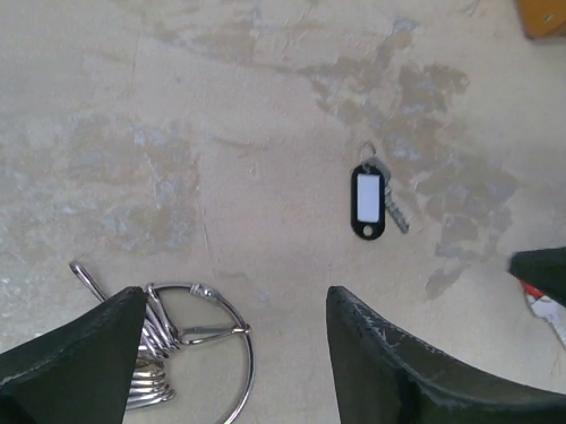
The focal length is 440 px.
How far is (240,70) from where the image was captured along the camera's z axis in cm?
28.3

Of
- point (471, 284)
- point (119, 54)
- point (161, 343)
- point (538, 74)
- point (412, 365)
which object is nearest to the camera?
point (412, 365)

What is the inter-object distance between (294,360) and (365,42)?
222 mm

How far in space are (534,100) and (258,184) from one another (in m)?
0.237

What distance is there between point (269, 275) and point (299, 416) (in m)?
0.078

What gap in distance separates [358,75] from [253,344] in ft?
0.634

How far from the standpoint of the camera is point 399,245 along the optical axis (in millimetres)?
281

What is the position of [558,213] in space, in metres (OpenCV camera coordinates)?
(0.198, 0.001, 0.326)

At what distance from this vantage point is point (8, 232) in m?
0.218

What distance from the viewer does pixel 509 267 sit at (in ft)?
0.708

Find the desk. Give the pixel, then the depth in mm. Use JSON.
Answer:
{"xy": [62, 83], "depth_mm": 247}

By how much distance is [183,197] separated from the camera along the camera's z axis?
24.9 centimetres

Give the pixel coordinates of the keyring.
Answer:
(156, 377)

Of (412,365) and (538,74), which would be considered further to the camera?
(538,74)

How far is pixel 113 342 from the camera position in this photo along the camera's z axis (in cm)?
11.0

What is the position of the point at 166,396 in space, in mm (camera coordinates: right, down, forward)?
(-59, 93, 217)

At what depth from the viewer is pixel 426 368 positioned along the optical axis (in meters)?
0.082

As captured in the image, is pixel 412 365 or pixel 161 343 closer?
pixel 412 365

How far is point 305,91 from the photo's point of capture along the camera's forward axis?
0.293 metres
